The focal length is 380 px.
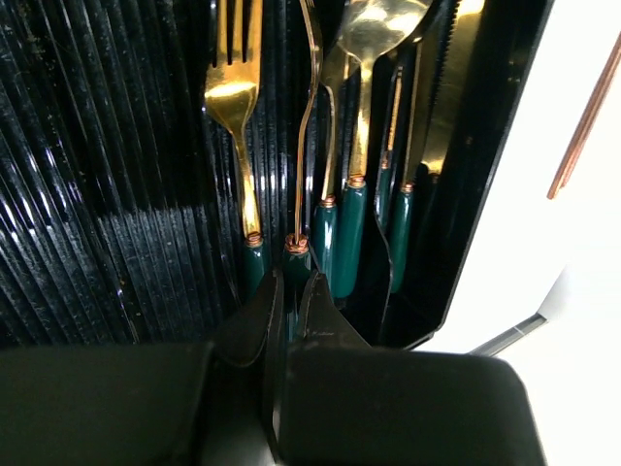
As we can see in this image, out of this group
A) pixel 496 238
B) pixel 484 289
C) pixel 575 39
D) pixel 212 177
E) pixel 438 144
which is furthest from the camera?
pixel 484 289

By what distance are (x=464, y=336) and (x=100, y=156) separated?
42.8 centimetres

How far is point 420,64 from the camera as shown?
6.69 inches

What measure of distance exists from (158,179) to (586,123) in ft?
1.182

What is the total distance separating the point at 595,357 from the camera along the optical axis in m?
0.581

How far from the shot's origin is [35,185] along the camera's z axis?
0.387ft

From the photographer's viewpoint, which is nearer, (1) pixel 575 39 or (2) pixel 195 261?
(2) pixel 195 261

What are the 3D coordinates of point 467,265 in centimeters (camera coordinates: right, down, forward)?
(14.2, 2.6, 34.6)

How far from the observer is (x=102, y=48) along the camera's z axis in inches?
4.27

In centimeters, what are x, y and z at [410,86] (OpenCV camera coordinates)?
(4.6, -6.8, 17.2)

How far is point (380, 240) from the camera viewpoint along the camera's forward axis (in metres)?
0.207

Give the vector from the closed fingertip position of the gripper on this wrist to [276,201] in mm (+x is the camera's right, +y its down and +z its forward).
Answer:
(-10, -32, 23)

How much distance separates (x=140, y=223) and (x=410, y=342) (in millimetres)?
174

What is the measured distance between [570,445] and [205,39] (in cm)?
82.3

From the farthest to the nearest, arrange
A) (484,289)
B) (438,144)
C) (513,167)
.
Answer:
(484,289)
(513,167)
(438,144)

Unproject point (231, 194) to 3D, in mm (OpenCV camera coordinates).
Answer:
(-33, -18, 160)

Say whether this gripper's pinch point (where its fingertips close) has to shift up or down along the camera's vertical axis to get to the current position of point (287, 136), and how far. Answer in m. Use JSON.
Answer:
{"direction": "up", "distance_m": 0.058}

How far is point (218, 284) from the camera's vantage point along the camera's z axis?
0.179 m

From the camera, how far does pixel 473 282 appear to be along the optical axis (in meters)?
0.376

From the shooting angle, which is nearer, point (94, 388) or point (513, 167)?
point (94, 388)

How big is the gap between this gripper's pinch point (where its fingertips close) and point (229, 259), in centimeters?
4.1

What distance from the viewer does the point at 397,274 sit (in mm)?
247

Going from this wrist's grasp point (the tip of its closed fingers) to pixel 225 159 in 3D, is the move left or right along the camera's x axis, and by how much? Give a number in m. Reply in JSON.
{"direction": "left", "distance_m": 0.027}

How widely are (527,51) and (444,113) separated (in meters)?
0.045

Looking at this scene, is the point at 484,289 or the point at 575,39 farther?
the point at 484,289

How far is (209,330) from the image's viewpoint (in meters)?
0.193

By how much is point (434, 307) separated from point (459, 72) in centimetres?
14.0
